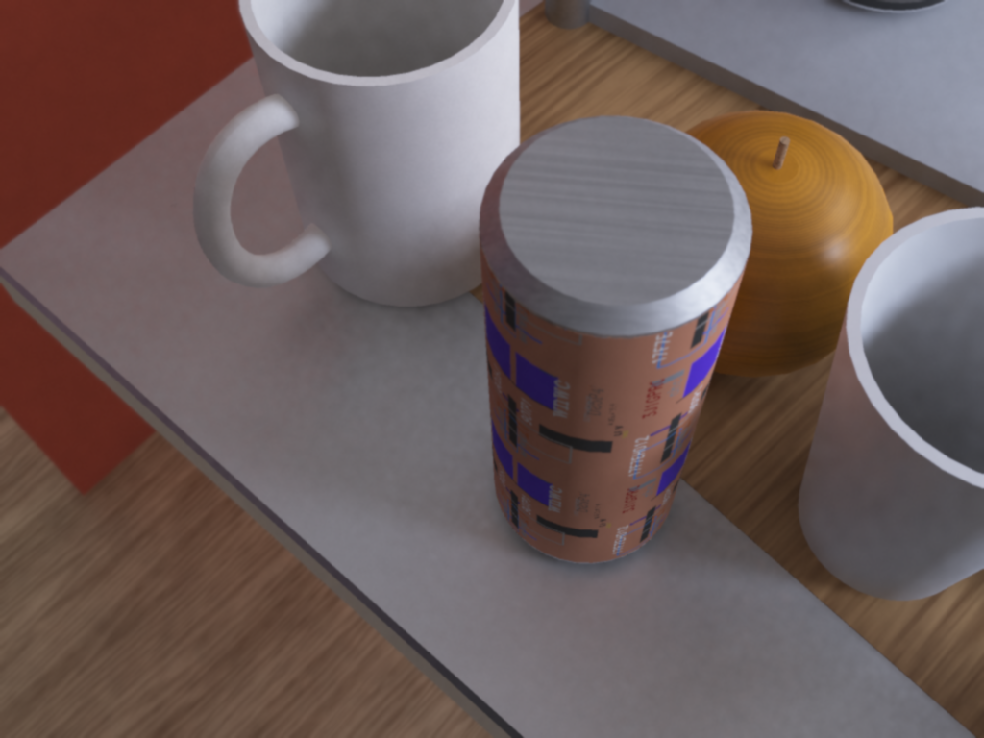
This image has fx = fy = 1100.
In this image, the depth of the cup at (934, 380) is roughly 301 mm.
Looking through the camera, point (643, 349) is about 206 mm away.
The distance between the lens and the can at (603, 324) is 201 mm.
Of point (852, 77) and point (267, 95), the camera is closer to point (267, 95).
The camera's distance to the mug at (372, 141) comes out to 289 mm.
